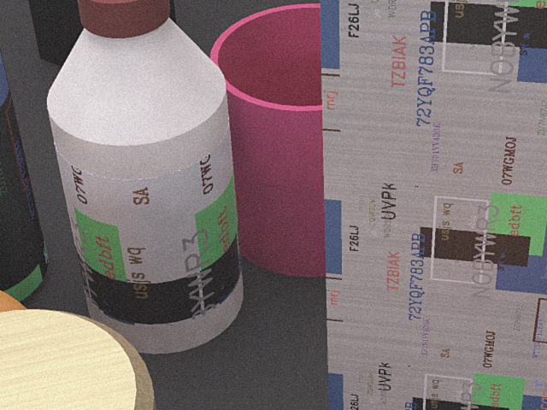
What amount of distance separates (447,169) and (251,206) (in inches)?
7.39

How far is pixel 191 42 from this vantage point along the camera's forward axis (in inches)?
16.25

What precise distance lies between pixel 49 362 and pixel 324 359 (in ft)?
0.542

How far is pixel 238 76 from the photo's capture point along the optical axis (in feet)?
1.623

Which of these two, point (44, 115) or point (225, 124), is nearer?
point (225, 124)

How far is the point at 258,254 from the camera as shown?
19.32 inches

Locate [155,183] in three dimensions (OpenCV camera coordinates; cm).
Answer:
(-4.0, -0.7, 40.6)

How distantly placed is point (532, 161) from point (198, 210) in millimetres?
161

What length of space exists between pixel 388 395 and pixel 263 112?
0.430 ft

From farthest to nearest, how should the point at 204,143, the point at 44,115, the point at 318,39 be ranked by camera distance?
the point at 44,115
the point at 318,39
the point at 204,143

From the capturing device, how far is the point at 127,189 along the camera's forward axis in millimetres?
406

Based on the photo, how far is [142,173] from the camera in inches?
15.84

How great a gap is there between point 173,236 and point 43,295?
91mm

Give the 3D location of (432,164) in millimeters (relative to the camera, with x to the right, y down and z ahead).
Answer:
(39, -10, 295)

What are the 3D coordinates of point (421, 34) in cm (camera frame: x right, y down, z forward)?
(3.4, -3.9, 27.2)

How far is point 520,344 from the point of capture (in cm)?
33.0

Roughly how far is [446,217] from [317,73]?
21.6 centimetres

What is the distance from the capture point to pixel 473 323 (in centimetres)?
32.8

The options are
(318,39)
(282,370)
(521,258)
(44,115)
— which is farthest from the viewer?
(44,115)

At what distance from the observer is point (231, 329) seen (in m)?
0.468

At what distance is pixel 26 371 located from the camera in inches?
12.07

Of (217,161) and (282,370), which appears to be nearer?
(217,161)

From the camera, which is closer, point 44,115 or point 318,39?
point 318,39
